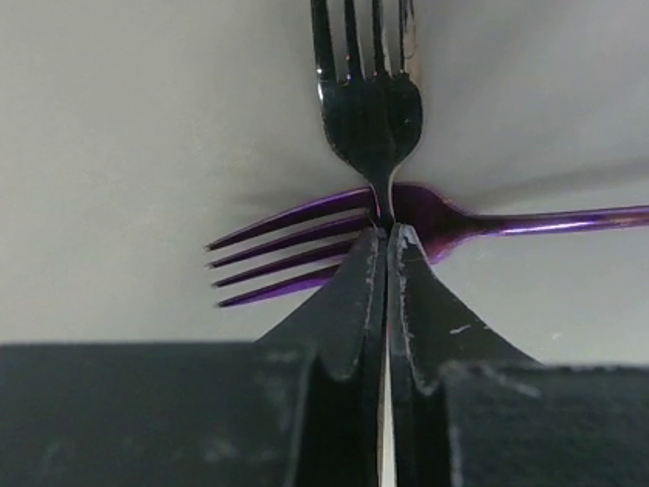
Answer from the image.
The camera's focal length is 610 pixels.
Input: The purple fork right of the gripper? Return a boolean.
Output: true
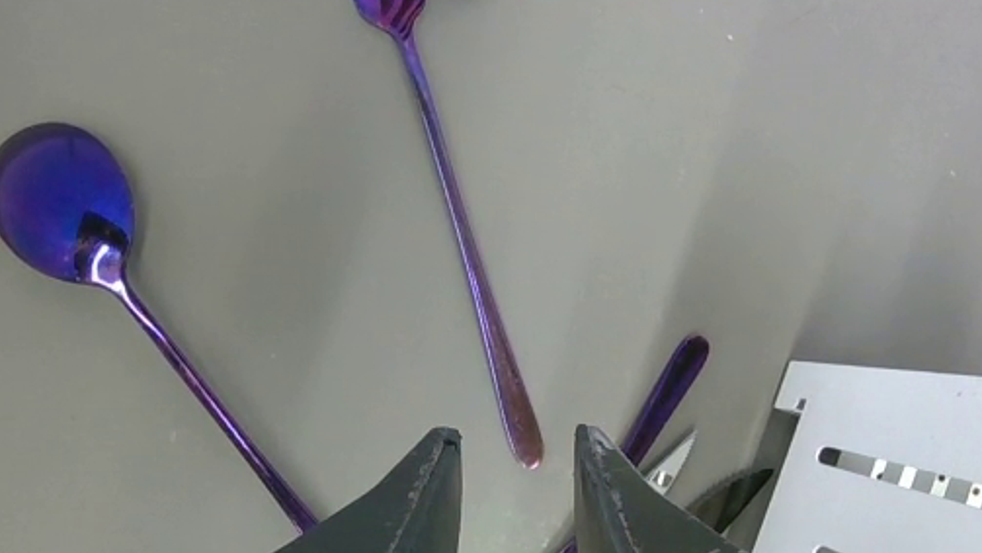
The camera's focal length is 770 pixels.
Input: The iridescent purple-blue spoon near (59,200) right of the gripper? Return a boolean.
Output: false
